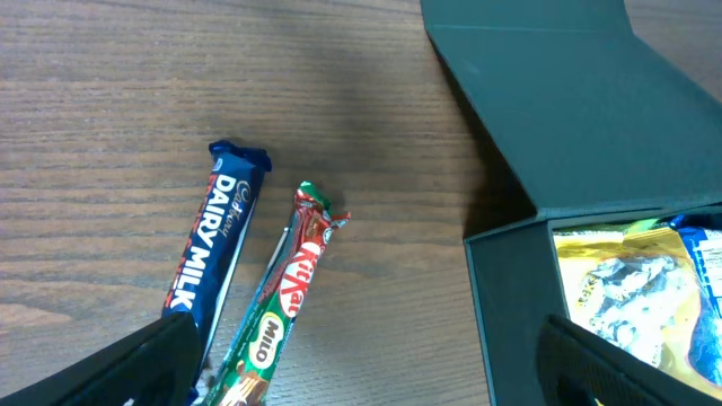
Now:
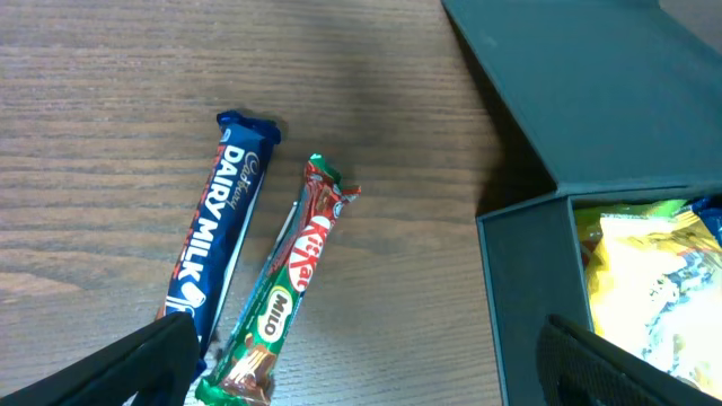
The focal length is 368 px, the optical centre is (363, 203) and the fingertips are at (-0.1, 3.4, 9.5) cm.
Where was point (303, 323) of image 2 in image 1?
[295, 348]
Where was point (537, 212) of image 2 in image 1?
[520, 235]
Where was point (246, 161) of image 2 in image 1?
[238, 190]
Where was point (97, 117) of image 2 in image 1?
[91, 148]
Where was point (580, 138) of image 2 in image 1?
[558, 163]
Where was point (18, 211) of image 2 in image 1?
[11, 242]
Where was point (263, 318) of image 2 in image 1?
[254, 345]
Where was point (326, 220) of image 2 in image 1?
[316, 246]
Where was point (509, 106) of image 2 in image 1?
[490, 133]
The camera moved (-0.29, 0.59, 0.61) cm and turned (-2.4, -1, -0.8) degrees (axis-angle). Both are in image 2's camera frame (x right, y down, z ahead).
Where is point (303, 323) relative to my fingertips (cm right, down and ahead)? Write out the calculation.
In image 1: (295, 348)
Lens distortion: small
Corrected for the turn = (295, 348) rotated by (2.4, 1, 0.8) degrees = (301, 329)
Shift in y = 329 − 323 = 6 px, too small to triangulate
Depth by eye ≈ 21.5 cm
Right of the camera = (x − centre x) × depth ÷ focal length = (303 − 363) × 21.5 ÷ 368 = -3.5 cm
Down from the camera = (y − centre y) × depth ÷ focal length = (323 − 203) × 21.5 ÷ 368 = 7.0 cm
From the fingertips = (right, down, depth) − fingertips = (-3.5, 7.0, 21.5) − (-0.1, 3.4, 9.5) = (-3.4, 3.6, 12.0) cm
Between the fingers? no
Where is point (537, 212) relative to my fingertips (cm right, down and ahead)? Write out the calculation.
In image 1: (520, 235)
Lens distortion: small, but the point shifts too little to triangulate reliably
Depth by eye ≈ 19.1 cm
Right of the camera = (x − centre x) × depth ÷ focal length = (537 − 363) × 19.1 ÷ 368 = 9.0 cm
Down from the camera = (y − centre y) × depth ÷ focal length = (212 − 203) × 19.1 ÷ 368 = 0.5 cm
From the fingertips = (right, down, depth) − fingertips = (9.0, 0.5, 19.1) − (-0.1, 3.4, 9.5) = (9.1, -2.9, 9.6) cm
Between the fingers? no
